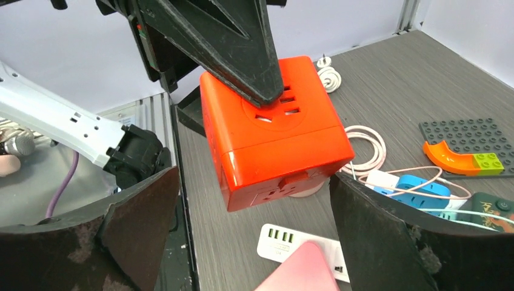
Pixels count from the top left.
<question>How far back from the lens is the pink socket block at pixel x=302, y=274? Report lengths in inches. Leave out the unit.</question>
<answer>13.2</answer>
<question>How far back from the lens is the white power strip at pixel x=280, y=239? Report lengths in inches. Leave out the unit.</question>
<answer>15.2</answer>
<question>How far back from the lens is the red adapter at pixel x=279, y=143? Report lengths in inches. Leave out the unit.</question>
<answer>4.5</answer>
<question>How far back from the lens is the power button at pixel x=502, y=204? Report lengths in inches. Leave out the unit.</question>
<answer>12.4</answer>
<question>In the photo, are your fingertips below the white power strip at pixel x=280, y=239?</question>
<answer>no</answer>
